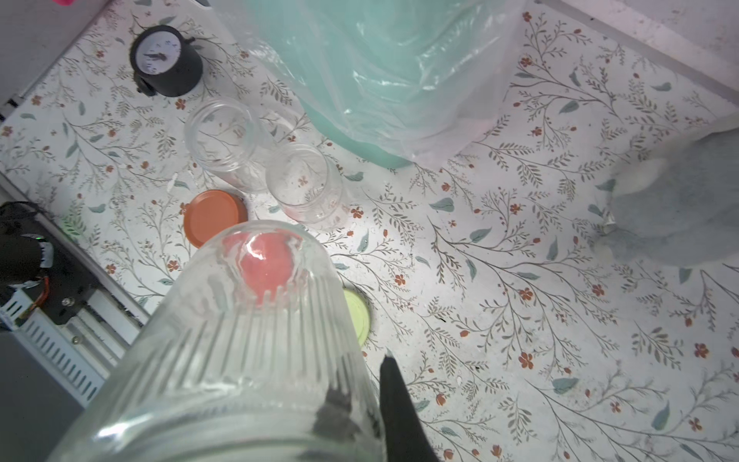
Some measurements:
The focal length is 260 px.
| the point at (462, 231) distance to camera | 356 millimeters |
| less depth (the point at (175, 61) vs the point at (527, 358)) | the point at (527, 358) |
| measured depth of the point at (194, 50) | 409 millimeters |
